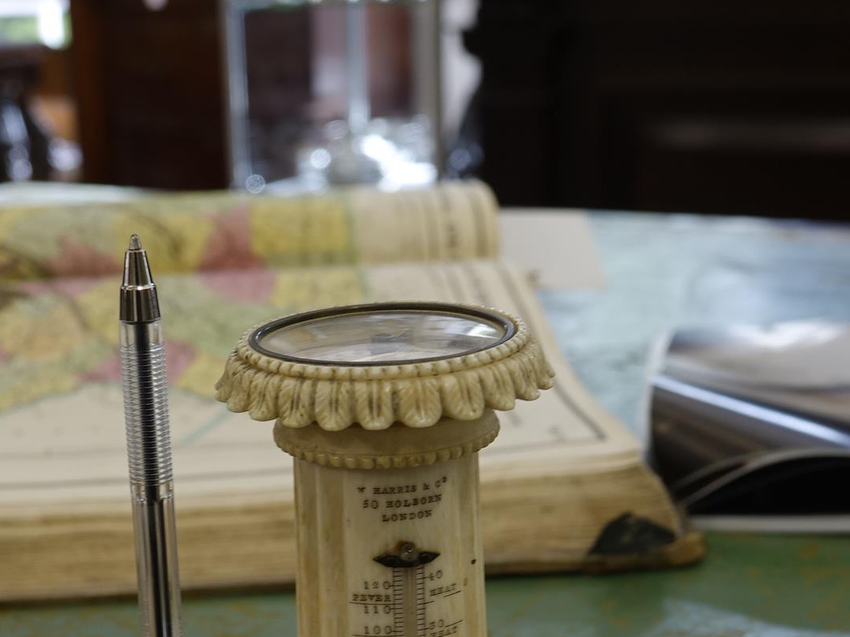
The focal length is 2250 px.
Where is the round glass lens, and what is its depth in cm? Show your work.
Position in the image: (380, 335)
Edge pixels: (252, 341), (511, 332)
Span in pixels = sqrt((511 - 252)**2 + (341 - 332)**2) = 259 px
True span ~ 5.4 cm
Depth = focal length * true span / span in pixels = 2250 * 5.4 / 259 = 46.9 cm
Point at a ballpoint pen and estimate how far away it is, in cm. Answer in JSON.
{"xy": [160, 580], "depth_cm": 45.7}
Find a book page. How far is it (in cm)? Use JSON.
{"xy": [37, 240], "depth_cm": 90.0}
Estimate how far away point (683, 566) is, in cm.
67.8
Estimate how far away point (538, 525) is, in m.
0.68
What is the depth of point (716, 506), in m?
0.72
